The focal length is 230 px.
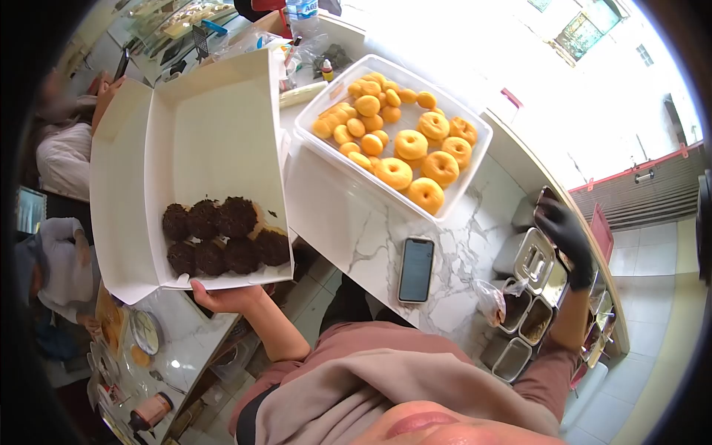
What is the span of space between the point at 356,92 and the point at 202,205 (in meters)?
0.418

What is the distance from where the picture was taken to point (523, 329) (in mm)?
513

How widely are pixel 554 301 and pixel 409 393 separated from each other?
61.7 centimetres

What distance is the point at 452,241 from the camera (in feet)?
1.773

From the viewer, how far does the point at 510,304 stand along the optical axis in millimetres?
523

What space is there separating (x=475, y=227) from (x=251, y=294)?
530 mm

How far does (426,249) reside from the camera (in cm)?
51.7

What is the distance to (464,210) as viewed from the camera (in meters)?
0.550

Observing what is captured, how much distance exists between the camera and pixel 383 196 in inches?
21.20

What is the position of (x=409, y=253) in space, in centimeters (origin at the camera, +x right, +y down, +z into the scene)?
(10.4, 5.6, 51.6)

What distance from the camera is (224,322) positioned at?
1.525 feet

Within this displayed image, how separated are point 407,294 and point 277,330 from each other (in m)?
0.307

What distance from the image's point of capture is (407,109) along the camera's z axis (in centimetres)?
50.1

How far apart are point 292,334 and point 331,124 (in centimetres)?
41.6

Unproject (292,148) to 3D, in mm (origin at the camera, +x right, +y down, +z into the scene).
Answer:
(-179, -201, 528)

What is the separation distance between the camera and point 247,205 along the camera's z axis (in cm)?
24.3

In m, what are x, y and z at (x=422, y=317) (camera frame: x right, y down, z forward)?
(0.140, 0.214, 0.515)
